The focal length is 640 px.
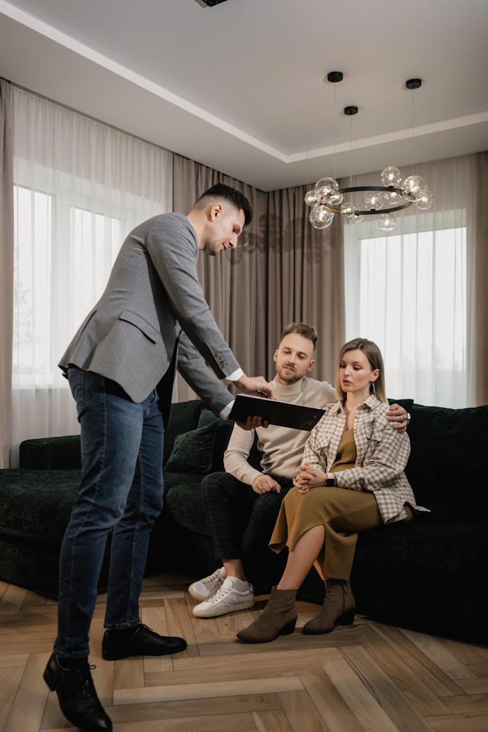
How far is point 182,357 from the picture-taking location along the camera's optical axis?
6.42ft

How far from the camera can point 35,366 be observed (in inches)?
149

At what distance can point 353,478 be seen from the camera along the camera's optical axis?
2.16m

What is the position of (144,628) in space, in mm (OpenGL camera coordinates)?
(-296, -777, -1897)

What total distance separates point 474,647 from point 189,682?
89 centimetres

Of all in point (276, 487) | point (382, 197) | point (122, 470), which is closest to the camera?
point (122, 470)

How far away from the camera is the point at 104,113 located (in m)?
4.07

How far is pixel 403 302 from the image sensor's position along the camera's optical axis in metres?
5.11

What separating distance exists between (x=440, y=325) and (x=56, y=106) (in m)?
3.14

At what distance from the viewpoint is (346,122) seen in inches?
175

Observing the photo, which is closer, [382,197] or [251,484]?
[251,484]

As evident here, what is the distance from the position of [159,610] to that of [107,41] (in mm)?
2831

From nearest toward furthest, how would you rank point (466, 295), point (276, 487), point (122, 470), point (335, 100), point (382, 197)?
point (122, 470) < point (276, 487) < point (382, 197) < point (335, 100) < point (466, 295)

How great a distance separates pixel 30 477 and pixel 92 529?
166 centimetres

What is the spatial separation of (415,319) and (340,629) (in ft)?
11.1

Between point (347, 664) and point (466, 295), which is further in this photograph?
point (466, 295)

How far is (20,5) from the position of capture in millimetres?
3035

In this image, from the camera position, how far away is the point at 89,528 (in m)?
1.50

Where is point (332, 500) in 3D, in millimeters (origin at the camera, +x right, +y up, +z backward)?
(291, -441, -2096)

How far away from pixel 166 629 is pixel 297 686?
0.59m

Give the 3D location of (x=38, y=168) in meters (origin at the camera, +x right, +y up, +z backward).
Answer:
(-1.23, 1.18, -3.84)

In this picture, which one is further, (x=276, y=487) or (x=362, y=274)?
(x=362, y=274)

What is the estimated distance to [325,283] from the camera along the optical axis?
546 centimetres
